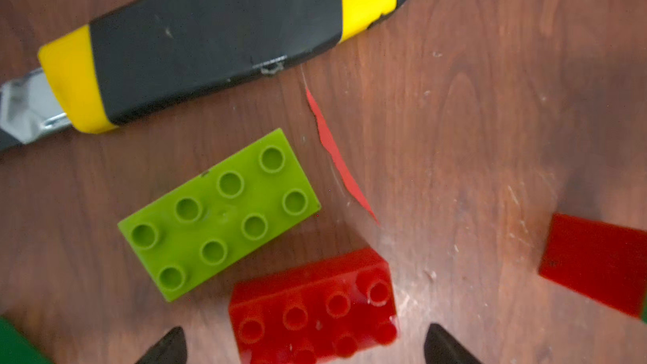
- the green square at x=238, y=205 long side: 2.5 inches.
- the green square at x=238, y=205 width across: 1.2 inches.
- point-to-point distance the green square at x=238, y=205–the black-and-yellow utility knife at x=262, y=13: 2.5 inches.
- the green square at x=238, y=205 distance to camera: 3.8 inches.
